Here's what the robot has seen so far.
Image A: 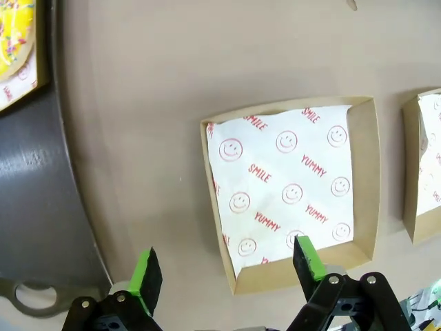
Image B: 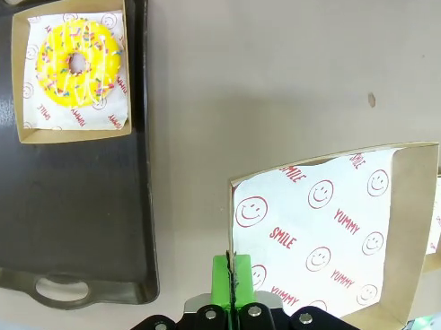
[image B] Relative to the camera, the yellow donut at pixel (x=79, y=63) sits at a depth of 301 mm.
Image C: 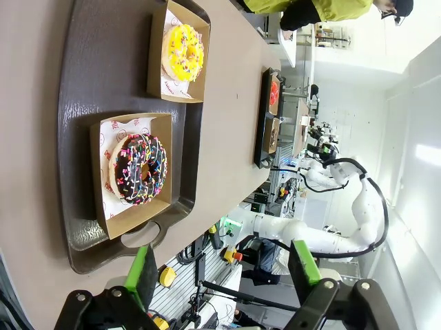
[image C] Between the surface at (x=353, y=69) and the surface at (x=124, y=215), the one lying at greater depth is the surface at (x=353, y=69).
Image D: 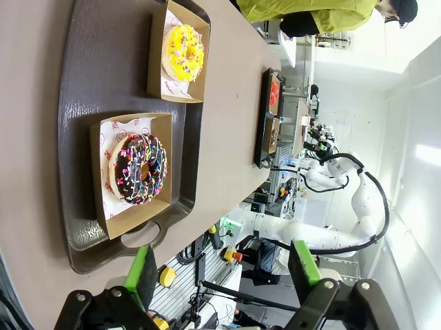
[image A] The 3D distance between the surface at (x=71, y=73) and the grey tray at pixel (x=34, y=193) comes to 121 mm.
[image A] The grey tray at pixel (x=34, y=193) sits 198 mm from the camera.
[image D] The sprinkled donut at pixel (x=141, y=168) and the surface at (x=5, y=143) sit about 169 mm from each other.
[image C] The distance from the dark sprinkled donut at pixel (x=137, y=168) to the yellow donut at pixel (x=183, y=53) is 181 mm.
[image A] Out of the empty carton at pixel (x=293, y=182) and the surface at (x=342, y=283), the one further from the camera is the empty carton at pixel (x=293, y=182).
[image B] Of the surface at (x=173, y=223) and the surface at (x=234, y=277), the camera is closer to the surface at (x=234, y=277).
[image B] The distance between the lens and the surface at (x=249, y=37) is 329 mm.
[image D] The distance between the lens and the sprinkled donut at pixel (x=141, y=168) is 303 mm.
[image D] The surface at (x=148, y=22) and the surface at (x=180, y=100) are 133 mm apart.
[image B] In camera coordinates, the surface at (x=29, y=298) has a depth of 404 mm.
